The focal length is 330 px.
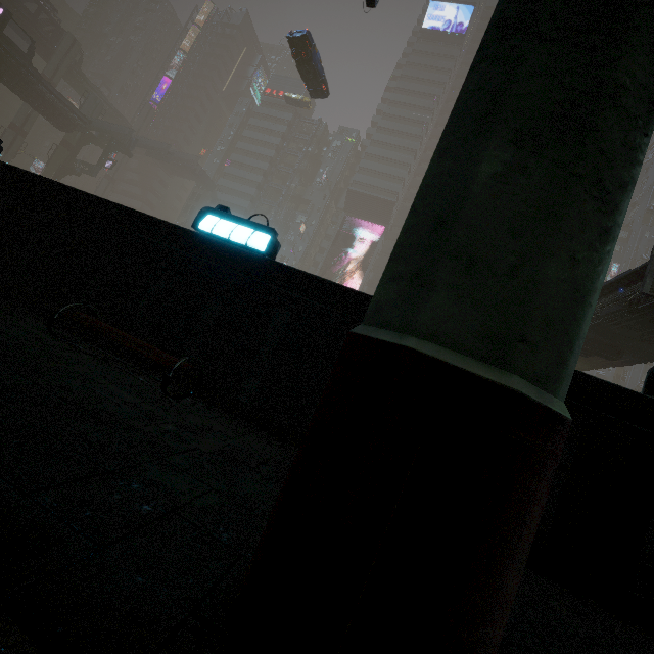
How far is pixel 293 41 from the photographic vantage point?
71.4ft

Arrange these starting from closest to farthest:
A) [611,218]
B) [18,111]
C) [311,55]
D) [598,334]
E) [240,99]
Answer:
1. [611,218]
2. [598,334]
3. [311,55]
4. [18,111]
5. [240,99]

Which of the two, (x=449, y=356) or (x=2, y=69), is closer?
(x=449, y=356)

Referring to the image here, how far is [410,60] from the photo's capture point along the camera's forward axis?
63.7m

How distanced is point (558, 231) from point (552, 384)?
52 centimetres

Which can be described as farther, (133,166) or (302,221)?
(133,166)

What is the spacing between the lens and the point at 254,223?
14.9ft

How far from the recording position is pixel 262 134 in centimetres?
6812

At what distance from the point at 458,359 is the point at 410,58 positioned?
83.3 m

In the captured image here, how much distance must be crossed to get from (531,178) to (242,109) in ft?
288

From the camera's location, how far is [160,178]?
246ft

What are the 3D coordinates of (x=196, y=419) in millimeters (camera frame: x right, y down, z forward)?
(-1276, 906, 3203)

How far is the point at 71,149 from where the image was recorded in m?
47.5

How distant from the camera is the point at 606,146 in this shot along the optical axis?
1162mm

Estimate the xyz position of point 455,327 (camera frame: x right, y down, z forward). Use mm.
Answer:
(431, 2, 1100)

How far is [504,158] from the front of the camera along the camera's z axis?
3.91ft

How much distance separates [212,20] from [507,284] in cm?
10879

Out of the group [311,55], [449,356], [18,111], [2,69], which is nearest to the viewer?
[449,356]

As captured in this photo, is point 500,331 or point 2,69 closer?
point 500,331

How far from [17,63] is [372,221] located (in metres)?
50.1

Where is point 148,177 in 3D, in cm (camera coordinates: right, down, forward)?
(-4110, -3451, 7538)

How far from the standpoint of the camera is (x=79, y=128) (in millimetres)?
43188

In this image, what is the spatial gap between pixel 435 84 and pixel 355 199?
88.8ft
